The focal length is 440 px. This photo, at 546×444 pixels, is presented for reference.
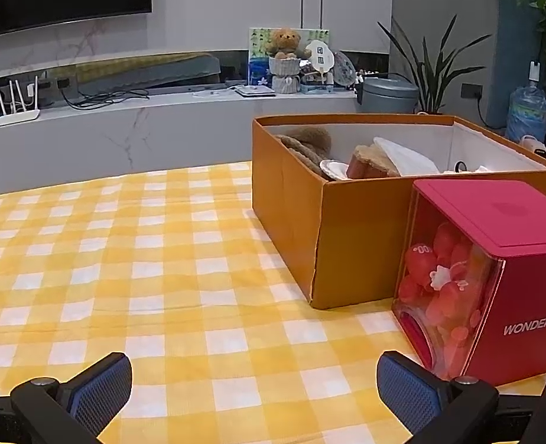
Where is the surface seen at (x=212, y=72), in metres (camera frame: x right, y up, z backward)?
(-0.267, 0.677, -1.899)

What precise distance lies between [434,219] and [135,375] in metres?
0.246

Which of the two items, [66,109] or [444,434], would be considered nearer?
[444,434]

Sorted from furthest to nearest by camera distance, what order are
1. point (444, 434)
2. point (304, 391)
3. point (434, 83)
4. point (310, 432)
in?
1. point (434, 83)
2. point (304, 391)
3. point (310, 432)
4. point (444, 434)

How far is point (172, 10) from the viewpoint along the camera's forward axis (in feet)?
5.626

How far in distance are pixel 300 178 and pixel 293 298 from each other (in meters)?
0.102

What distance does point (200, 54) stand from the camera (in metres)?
1.846

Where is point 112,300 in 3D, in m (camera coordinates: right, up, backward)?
(-0.139, -0.067, -0.361)

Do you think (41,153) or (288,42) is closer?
(41,153)

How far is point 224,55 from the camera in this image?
188.6cm

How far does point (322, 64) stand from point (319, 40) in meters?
0.130

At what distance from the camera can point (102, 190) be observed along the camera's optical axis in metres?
0.586

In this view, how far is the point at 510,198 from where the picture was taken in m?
0.295

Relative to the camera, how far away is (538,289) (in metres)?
0.238

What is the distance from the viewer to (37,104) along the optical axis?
65.90 inches

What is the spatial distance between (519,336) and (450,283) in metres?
0.061

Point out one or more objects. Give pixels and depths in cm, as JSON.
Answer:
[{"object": "open orange box", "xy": [345, 236], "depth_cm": 33.3}, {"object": "yellow checked tablecloth", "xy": [15, 272], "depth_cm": 39.3}, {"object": "red WONDERLAB cube", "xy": [512, 284], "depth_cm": 23.1}, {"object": "white cloth", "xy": [405, 153], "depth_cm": 44.3}]

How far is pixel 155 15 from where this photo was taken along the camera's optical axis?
5.589 feet
